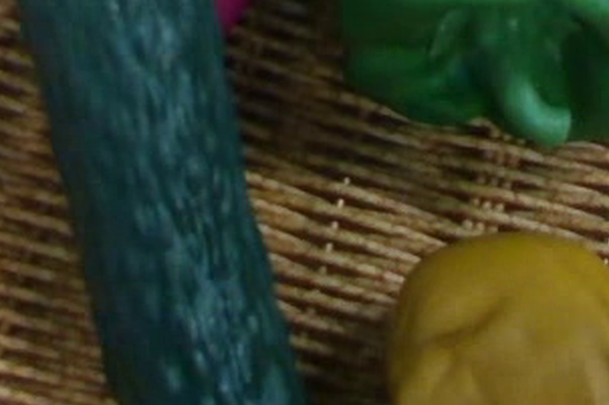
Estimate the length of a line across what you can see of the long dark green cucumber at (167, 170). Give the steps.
True span ~ 3.1 cm
Endpoints: (69, 193), (240, 154)
Span in the image = sqrt((240 - 69)**2 + (193 - 154)**2) = 175 px
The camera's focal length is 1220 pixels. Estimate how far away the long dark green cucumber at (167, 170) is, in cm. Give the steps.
Distance from the camera = focal length * true span / span in the image = 1220 * 3.1 / 175 = 21.6 cm
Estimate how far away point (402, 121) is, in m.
0.27
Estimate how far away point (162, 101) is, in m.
0.21
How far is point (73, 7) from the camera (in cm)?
20.7
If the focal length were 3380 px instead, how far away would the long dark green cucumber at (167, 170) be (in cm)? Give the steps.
Distance from the camera = focal length * true span / span in the image = 3380 * 3.1 / 175 = 59.9 cm
